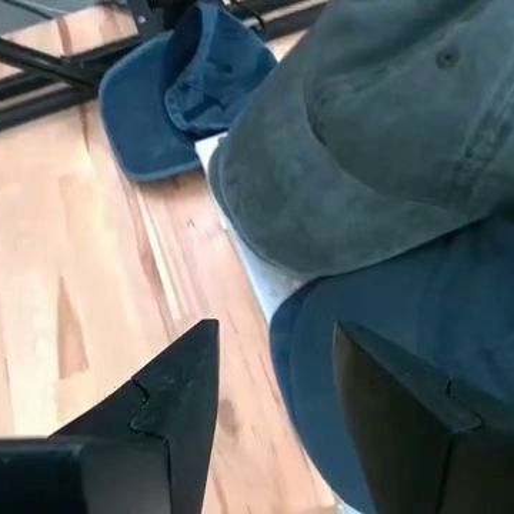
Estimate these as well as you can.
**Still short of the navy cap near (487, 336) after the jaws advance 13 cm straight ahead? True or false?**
False

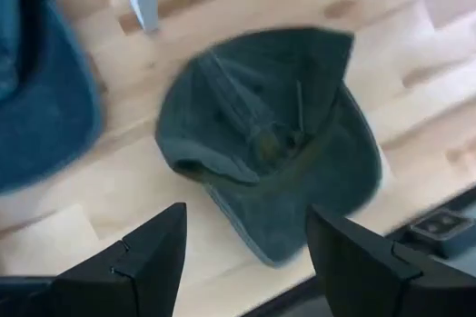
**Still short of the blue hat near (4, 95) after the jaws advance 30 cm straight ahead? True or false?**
False

